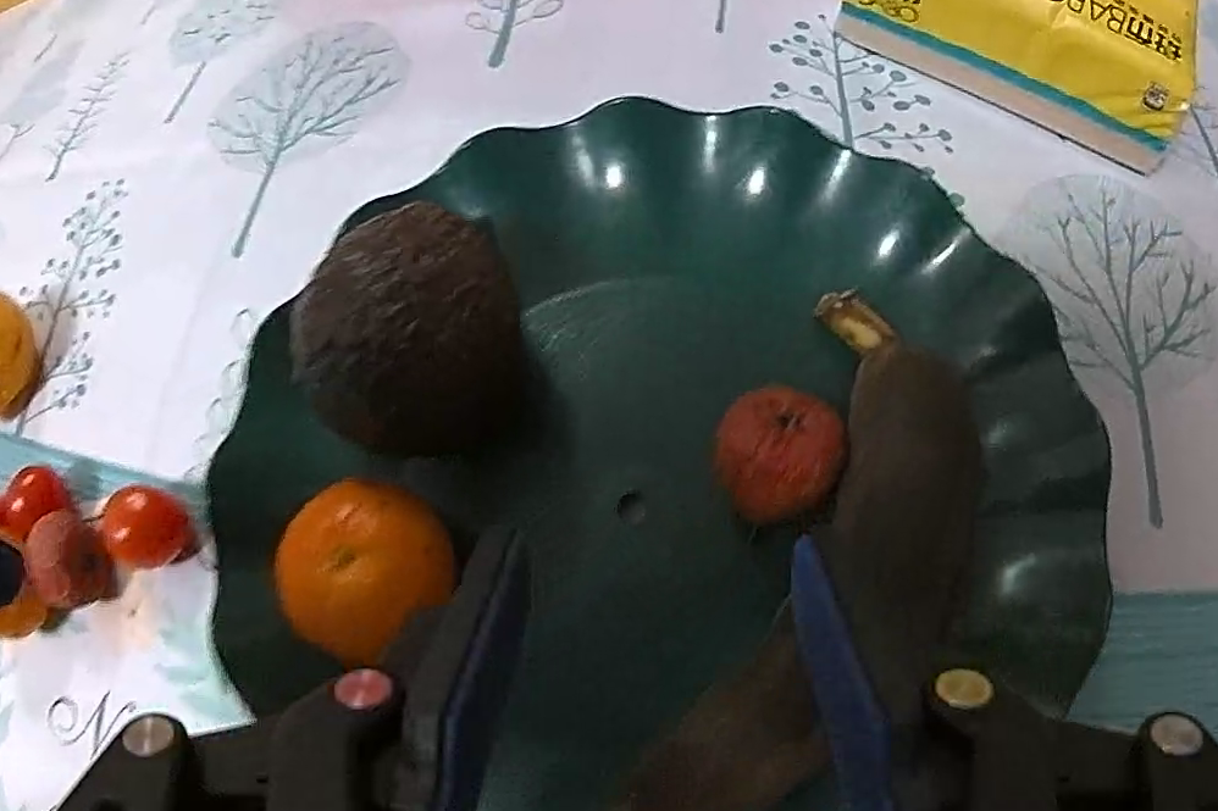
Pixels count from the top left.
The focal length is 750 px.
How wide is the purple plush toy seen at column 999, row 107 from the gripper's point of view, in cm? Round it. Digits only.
Not in this picture.
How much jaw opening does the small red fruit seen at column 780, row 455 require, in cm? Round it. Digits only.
3
